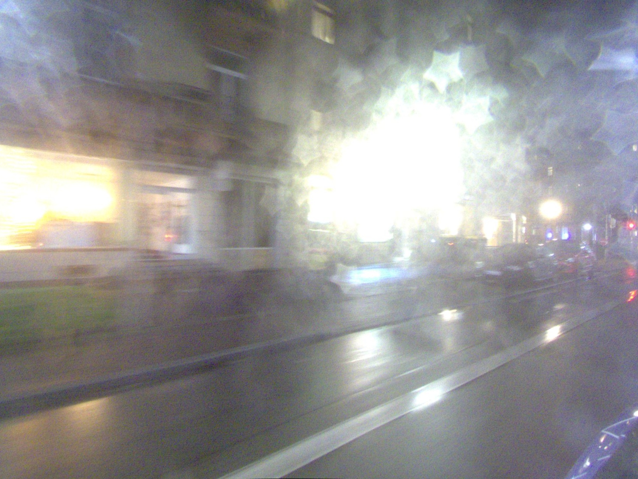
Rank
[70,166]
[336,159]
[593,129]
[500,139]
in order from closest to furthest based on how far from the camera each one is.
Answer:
[70,166]
[336,159]
[500,139]
[593,129]

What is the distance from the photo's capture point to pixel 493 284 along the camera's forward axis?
13538 millimetres

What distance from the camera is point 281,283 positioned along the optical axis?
34.5ft

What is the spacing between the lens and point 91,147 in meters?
10.0

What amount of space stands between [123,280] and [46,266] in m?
1.85

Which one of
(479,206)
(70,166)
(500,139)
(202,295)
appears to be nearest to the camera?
(202,295)

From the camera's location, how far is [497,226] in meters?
26.8

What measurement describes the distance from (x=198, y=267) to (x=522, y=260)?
1036 cm

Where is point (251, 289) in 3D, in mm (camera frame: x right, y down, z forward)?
(-1635, 1156, 9393)

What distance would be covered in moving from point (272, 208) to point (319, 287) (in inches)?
194

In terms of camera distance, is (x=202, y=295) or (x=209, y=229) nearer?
(x=202, y=295)

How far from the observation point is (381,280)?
12.3 m

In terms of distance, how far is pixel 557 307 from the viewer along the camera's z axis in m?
9.58

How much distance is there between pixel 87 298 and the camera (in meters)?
6.63

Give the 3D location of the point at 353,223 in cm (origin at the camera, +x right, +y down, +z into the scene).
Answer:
(143, -64, 1673)

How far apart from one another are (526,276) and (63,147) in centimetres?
1410

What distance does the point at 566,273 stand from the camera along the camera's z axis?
710 inches

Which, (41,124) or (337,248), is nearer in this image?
(41,124)

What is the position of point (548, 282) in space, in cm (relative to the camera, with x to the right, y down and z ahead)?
(822, 149, 1473)

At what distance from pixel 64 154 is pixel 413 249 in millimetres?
15437

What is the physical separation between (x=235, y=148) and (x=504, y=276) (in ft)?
32.2

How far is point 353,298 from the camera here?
9166 mm

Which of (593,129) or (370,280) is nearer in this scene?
(370,280)
